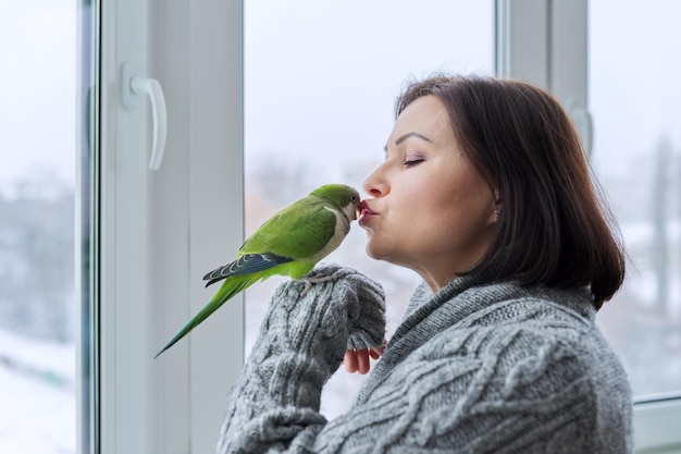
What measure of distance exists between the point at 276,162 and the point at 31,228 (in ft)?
1.28

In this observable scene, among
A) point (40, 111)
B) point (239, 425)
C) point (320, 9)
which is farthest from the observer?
point (320, 9)

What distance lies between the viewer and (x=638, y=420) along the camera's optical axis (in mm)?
1490

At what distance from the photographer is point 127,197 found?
3.46 ft

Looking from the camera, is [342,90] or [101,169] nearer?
[101,169]

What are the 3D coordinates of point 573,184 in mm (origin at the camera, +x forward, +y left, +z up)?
(850, -274, 50)

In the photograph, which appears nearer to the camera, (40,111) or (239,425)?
(239,425)

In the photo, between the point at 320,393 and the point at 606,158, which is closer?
the point at 320,393

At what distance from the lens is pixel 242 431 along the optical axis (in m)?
0.73

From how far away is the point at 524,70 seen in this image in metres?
1.39

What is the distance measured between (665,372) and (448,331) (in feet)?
3.49

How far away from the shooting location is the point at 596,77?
57.8 inches

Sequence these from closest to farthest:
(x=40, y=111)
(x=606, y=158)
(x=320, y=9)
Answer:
1. (x=40, y=111)
2. (x=320, y=9)
3. (x=606, y=158)

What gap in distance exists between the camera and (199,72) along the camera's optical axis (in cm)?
109

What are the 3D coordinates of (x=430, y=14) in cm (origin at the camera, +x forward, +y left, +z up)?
(132, -16, 39)

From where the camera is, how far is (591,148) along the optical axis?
141 cm

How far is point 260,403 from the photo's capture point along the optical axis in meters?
0.76

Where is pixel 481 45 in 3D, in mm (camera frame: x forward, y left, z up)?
(1376, -268, 346)

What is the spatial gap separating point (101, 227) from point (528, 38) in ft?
2.83

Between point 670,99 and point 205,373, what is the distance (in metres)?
1.15

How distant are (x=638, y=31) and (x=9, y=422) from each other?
1373mm

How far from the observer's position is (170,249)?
1096 millimetres

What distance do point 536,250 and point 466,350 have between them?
18cm
